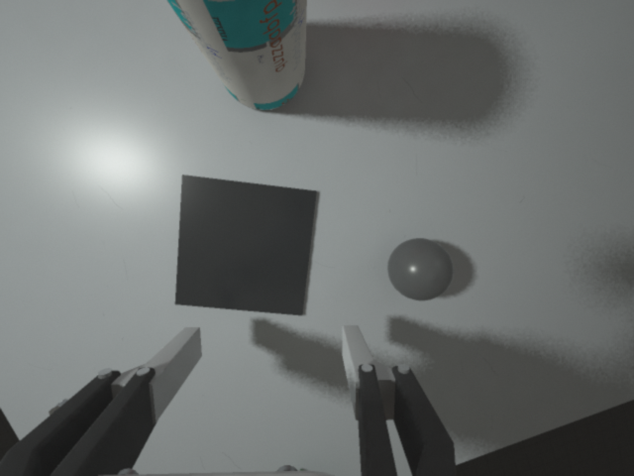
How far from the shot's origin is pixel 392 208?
0.19 m

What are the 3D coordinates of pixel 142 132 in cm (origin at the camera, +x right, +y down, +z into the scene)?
(-11.1, -6.7, 17.9)

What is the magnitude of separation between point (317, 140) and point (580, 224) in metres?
0.20

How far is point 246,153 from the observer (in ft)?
0.60

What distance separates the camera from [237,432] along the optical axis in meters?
0.21

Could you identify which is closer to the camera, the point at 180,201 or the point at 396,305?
the point at 180,201

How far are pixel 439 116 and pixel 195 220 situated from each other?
0.578 feet

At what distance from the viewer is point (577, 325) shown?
0.21 meters

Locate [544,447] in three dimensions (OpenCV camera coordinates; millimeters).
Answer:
(861, 793, 1062)

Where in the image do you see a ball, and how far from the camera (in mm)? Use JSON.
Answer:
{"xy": [420, 269], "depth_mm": 161}

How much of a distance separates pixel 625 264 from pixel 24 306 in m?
0.43

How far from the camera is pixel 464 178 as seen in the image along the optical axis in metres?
0.19

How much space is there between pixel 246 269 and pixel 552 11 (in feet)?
0.86

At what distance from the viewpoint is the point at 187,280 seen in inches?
7.48

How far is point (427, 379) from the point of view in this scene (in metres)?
0.21

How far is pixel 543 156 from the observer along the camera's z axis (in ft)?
0.64

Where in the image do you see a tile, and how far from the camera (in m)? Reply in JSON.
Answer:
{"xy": [244, 245], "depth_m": 0.189}

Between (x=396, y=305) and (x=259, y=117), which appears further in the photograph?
(x=396, y=305)
